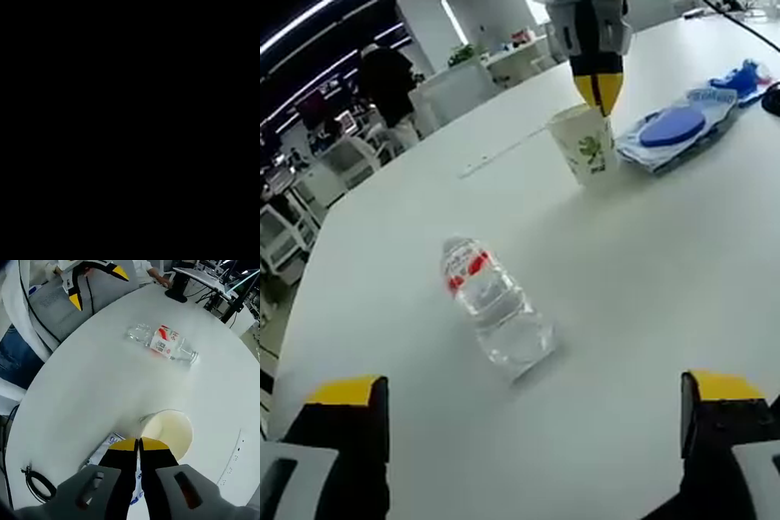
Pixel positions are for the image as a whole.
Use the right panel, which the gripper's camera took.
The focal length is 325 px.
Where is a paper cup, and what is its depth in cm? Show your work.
Pixel: (587, 143)
Opposite edges: (563, 158), (610, 131)
Span in pixels = √((610 − 563)² + (158 − 131)²) = 54 px
True span ≈ 5.8 cm
Depth = focal length × true span ÷ span in pixels = 325 × 5.8 ÷ 54 = 34.9 cm
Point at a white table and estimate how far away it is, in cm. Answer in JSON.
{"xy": [678, 254], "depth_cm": 25.0}
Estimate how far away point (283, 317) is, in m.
2.43
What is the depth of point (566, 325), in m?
0.25
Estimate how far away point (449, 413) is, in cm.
22.3
